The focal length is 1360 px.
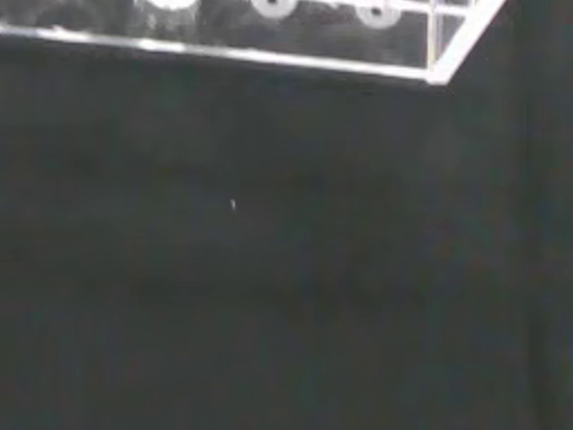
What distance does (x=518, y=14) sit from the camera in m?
0.321

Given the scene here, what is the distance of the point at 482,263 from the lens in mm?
301

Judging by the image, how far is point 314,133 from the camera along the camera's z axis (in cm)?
30.4

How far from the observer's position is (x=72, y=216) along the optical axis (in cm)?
28.9

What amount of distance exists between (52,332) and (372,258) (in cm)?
7.0

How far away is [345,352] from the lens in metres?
0.290

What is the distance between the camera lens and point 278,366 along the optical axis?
287 mm

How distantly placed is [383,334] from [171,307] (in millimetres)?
45

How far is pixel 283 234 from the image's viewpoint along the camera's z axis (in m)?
0.296

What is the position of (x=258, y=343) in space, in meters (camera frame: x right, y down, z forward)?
(-0.006, 0.027, 0.288)

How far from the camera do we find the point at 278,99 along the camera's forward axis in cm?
30.5

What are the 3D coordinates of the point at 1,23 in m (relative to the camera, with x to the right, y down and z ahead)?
(-0.064, -0.043, 0.299)

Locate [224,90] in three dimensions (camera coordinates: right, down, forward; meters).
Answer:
(-0.014, -0.028, 0.304)

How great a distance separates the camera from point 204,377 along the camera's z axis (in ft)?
0.932
